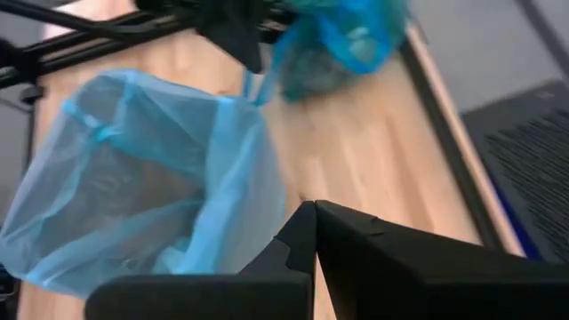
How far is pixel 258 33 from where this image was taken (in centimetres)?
29.3

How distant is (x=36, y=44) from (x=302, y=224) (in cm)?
80.6

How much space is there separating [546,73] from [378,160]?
4.318ft

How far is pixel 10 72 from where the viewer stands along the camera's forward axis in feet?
1.984

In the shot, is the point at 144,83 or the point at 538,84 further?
the point at 538,84

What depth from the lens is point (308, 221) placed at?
8.6 cm

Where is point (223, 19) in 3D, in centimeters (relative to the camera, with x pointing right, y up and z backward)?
(-6.1, 14.0, -28.1)

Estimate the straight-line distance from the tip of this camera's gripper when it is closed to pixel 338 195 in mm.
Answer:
344

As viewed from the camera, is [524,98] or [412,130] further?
[524,98]

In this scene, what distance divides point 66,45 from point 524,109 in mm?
1610

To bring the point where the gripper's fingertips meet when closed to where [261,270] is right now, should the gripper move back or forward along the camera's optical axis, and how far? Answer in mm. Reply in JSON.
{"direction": "back", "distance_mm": 50}

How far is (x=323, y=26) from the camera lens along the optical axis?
1.217 feet

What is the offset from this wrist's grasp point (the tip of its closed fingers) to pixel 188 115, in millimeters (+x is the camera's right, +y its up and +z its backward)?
(-105, 64, -168)

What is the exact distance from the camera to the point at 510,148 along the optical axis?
1.182 m

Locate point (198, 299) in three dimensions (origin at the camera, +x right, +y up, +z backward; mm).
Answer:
(-11, -17, -36)

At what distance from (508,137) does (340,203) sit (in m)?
1.154

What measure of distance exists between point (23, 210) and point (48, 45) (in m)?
0.528

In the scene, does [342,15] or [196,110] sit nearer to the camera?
[196,110]

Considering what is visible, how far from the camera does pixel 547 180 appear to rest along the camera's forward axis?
111.8 centimetres

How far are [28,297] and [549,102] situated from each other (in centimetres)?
176.9

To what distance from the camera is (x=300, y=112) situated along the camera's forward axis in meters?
0.499

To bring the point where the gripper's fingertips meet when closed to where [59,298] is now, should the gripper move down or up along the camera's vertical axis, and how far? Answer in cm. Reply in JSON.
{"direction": "down", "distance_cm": 20.5}

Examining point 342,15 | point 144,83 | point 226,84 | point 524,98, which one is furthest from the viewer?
point 524,98

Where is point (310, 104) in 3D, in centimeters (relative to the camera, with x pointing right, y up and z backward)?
(4.3, 10.0, -50.1)

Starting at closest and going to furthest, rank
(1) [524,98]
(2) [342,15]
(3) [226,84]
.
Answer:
(2) [342,15] → (3) [226,84] → (1) [524,98]

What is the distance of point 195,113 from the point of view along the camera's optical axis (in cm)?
27.2

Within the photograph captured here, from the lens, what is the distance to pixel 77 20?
1.681ft
